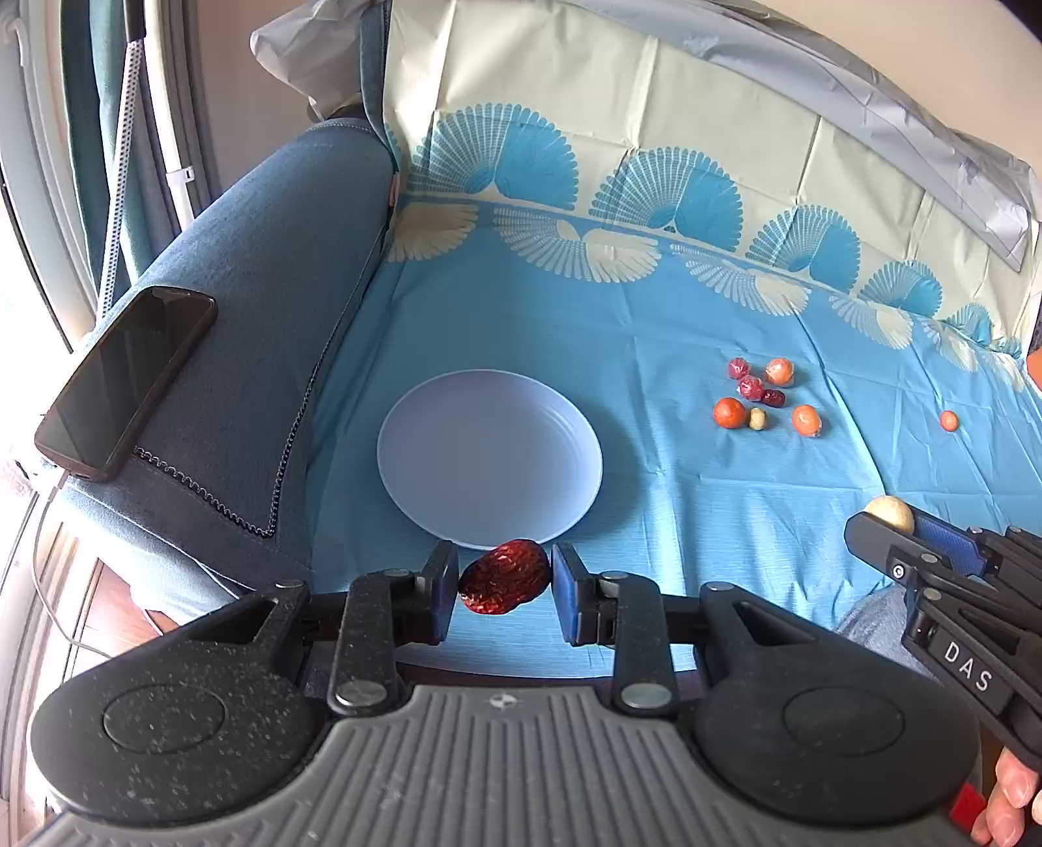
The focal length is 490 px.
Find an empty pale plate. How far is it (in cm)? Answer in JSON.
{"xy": [489, 457], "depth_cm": 44.5}
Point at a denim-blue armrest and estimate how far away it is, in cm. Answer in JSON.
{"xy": [261, 274], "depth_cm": 36.5}
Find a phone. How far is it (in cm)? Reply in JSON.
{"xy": [124, 382], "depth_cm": 24.2}
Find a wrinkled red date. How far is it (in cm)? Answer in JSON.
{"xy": [503, 578], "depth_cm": 14.0}
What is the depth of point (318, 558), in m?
0.353
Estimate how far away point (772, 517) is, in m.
0.441
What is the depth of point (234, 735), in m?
0.046
